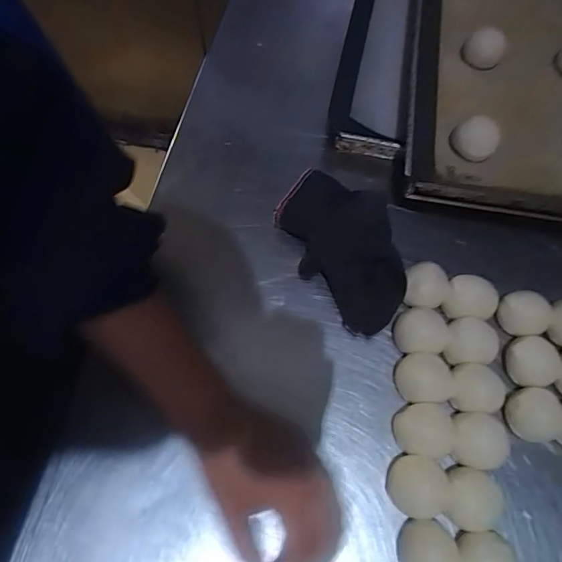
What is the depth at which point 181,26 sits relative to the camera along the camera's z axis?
1.014 m

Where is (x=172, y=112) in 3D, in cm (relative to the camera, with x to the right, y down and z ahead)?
(-31.4, -48.5, 132.1)

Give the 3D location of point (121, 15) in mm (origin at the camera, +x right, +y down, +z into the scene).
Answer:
(-389, -646, 1116)

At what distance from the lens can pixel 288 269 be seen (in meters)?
0.422

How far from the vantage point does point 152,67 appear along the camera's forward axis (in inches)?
46.95

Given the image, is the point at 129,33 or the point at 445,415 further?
the point at 129,33

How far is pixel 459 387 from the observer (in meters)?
0.362

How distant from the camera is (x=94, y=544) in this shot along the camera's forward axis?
0.339 metres

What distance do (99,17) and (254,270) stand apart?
41.81 inches

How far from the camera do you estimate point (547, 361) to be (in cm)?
36.0

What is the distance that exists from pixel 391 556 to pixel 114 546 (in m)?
0.203

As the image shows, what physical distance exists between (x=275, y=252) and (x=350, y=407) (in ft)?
0.501

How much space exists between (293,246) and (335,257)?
0.139 feet

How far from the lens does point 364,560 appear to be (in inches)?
13.09

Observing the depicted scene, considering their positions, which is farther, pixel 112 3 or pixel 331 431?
pixel 112 3

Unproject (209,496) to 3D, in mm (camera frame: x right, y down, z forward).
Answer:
(-54, 164, 348)

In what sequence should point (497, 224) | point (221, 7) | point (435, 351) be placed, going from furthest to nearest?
point (221, 7) > point (497, 224) > point (435, 351)

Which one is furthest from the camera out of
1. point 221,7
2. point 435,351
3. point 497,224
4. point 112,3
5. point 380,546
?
point 112,3

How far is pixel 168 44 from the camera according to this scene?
110.4 cm

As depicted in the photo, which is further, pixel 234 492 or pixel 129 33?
pixel 129 33

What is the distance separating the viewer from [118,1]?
106.2 cm

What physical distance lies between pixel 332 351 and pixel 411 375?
6.7cm

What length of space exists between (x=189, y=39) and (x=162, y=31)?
8.4cm
